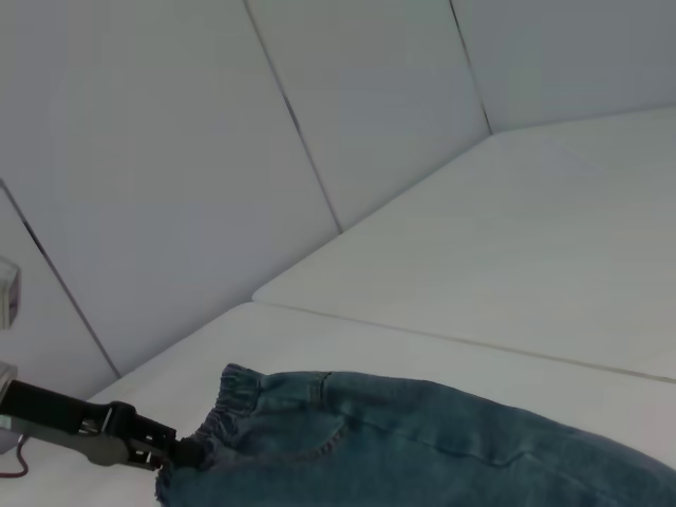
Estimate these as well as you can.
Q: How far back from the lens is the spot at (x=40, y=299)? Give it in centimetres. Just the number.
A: 74.6
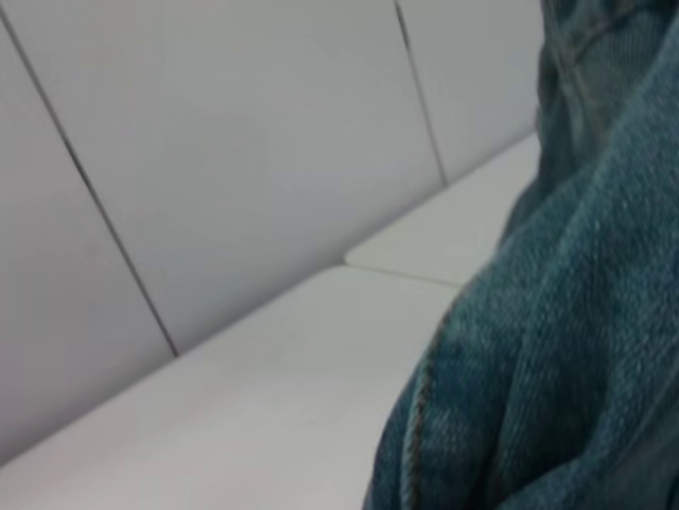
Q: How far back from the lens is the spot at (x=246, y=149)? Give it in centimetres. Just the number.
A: 61.8
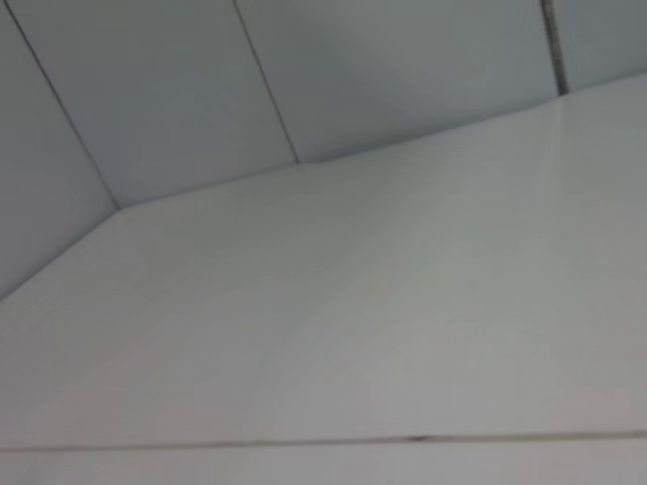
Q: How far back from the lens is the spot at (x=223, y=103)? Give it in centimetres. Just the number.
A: 90.9
